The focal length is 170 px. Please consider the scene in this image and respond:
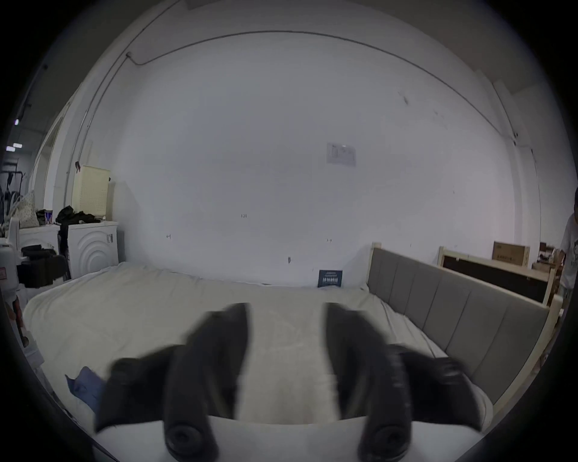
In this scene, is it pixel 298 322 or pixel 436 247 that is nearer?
pixel 298 322

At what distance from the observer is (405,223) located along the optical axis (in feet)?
3.901

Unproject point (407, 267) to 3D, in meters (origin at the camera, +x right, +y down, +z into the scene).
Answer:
(0.581, 0.175, 0.697)

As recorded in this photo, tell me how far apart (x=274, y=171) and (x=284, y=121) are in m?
0.413

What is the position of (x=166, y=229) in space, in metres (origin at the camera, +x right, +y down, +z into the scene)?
(-0.994, -0.013, 1.162)

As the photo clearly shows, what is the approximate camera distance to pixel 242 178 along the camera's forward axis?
115.1cm

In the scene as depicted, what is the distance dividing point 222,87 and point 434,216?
223.3cm

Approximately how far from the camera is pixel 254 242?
3.866ft

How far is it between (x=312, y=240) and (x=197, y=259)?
0.883 metres

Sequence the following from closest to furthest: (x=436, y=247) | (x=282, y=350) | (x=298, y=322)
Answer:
(x=282, y=350), (x=298, y=322), (x=436, y=247)

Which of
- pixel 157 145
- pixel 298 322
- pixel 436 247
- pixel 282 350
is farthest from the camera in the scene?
pixel 436 247

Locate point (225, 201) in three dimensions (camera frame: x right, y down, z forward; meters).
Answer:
(-0.453, -0.212, 1.159)

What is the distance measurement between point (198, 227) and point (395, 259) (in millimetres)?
1321

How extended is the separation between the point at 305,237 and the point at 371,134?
99.8 centimetres

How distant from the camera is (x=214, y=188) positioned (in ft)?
3.777

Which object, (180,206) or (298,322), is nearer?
(298,322)

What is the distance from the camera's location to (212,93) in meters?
1.085

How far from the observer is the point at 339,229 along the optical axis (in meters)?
1.184

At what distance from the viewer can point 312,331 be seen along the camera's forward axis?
24.02 inches

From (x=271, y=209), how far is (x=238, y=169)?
1.255 feet

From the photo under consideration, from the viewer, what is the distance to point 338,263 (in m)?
1.197

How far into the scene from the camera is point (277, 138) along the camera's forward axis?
1134mm

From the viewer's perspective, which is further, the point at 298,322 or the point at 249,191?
the point at 249,191
